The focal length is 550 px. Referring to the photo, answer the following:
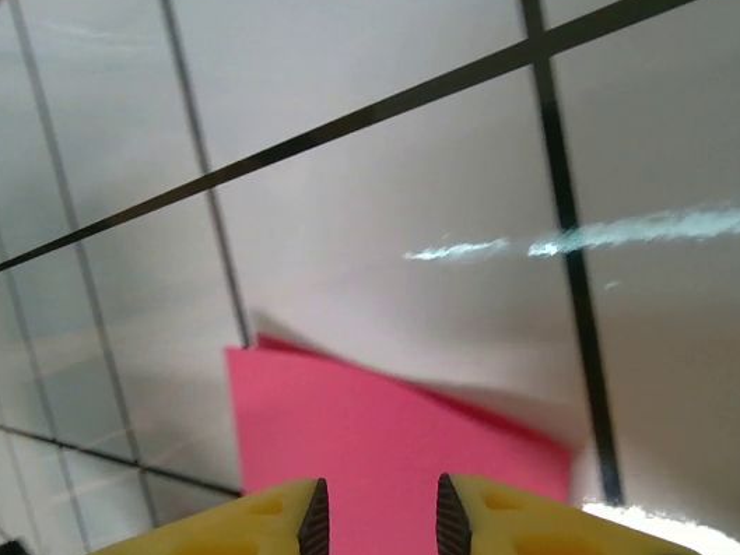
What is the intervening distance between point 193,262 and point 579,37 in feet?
0.412

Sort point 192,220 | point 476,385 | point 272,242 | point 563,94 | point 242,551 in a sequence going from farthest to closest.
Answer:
point 192,220 → point 272,242 → point 476,385 → point 563,94 → point 242,551

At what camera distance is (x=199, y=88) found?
15.2 centimetres

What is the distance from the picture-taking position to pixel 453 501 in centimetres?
8.2

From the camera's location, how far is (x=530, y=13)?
91mm

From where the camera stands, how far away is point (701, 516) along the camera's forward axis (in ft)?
0.290

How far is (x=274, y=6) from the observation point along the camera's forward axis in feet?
0.419

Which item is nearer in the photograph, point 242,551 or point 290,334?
point 242,551

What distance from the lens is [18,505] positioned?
1.268 ft

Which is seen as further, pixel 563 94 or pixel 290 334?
pixel 290 334

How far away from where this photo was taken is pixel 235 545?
2.70 inches

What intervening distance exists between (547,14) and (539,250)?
0.126 feet

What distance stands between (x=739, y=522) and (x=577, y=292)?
4.4 cm

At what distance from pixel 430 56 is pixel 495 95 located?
16mm

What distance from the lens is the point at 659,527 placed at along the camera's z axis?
0.093m

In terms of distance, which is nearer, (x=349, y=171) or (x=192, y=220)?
(x=349, y=171)

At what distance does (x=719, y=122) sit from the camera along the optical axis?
7.7 centimetres

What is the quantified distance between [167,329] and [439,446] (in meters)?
0.112

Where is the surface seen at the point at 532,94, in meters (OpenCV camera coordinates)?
(0.027, -0.031, 0.094)

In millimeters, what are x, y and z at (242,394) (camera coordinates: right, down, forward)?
(-39, 36, 168)

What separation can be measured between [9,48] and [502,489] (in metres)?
0.255

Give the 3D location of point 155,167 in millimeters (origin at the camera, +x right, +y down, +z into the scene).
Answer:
(-67, -35, 174)

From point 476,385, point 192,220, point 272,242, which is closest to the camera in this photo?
point 476,385
